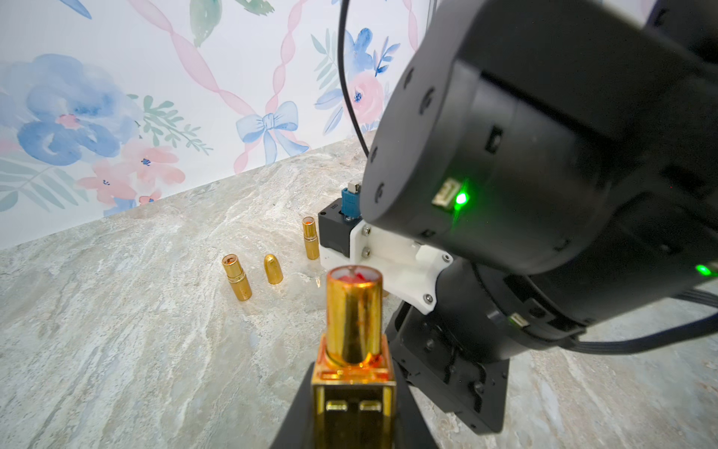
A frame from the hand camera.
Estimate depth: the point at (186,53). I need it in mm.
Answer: ~421 mm.
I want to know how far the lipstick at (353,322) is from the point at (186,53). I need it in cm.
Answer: ~53.8 cm.
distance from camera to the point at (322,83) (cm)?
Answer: ~58.9 cm.
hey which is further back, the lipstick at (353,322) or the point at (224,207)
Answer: The point at (224,207).
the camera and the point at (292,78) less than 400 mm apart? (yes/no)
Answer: No.
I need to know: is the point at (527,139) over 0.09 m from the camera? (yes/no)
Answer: No.
